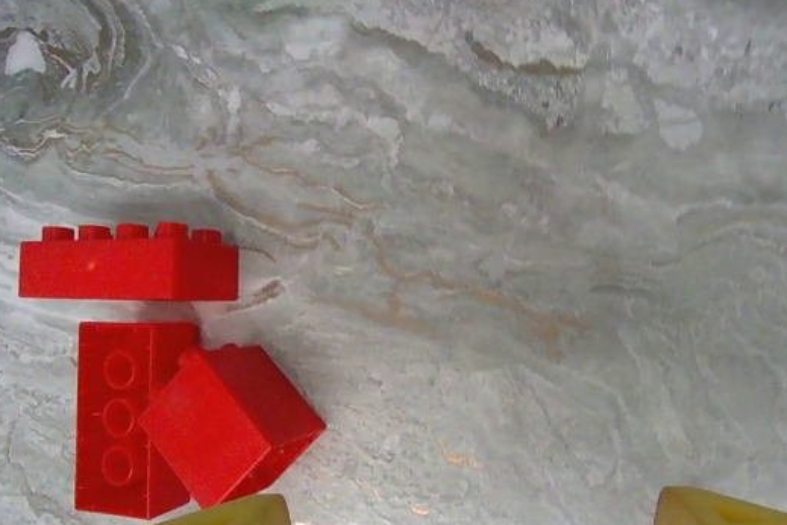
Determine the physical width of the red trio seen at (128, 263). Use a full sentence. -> Width-wise, the red trio seen at (128, 263) comes in at 25 millimeters.
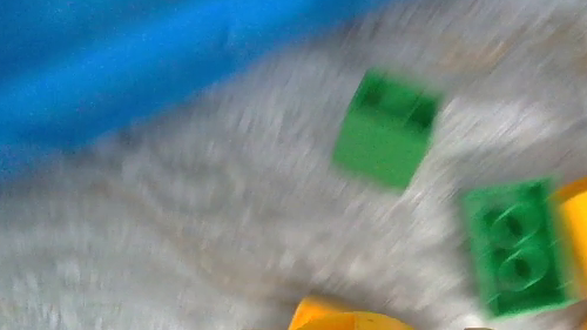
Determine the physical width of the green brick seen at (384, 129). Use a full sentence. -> Width-wise, the green brick seen at (384, 129) comes in at 30 millimeters.
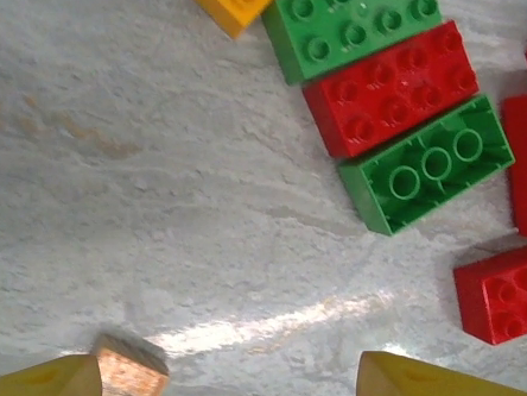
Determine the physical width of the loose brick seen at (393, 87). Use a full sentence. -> Width-wise, the loose brick seen at (393, 87) comes in at 32 millimeters.
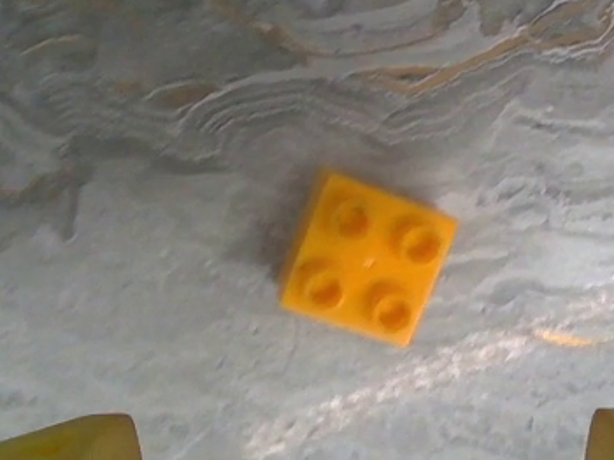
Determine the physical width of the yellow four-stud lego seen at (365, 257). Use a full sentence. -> Width-wise, the yellow four-stud lego seen at (365, 257) comes in at 32 millimeters.
